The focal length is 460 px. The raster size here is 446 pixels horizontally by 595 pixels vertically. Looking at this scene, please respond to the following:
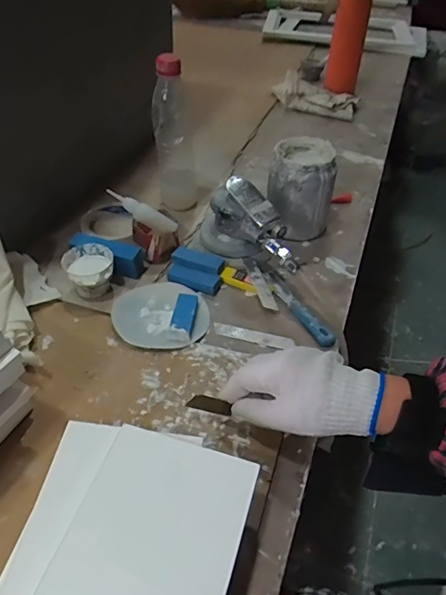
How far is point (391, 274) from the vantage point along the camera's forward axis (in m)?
1.976

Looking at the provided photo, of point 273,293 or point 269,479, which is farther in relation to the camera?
point 273,293

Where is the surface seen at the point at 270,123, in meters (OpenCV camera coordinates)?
(0.106, -0.392, 1.047)

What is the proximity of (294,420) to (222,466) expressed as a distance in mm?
71

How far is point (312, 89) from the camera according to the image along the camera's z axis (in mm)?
1118

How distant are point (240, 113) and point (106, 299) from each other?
0.633m

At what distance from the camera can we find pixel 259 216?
0.593 m

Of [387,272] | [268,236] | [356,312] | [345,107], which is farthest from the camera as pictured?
[387,272]

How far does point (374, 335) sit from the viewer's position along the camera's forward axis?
5.506ft

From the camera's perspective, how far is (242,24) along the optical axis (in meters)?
1.534

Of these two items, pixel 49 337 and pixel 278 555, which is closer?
pixel 278 555

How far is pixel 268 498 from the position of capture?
417mm

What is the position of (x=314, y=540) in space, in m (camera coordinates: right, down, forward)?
(0.233, 0.617, 1.180)

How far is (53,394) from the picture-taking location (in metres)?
0.488

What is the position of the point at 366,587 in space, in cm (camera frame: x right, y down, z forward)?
(33.4, 67.4, 107.9)

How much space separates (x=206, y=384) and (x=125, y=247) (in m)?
0.221

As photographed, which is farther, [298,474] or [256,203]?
[256,203]

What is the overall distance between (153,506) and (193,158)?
557 mm

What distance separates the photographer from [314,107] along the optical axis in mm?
1052

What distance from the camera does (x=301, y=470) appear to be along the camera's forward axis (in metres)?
0.439

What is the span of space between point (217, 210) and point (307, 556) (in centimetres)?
92.1

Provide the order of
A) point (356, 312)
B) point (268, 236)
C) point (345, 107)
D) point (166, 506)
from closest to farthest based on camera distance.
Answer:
point (166, 506) < point (268, 236) < point (345, 107) < point (356, 312)

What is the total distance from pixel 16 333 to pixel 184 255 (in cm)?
23.4
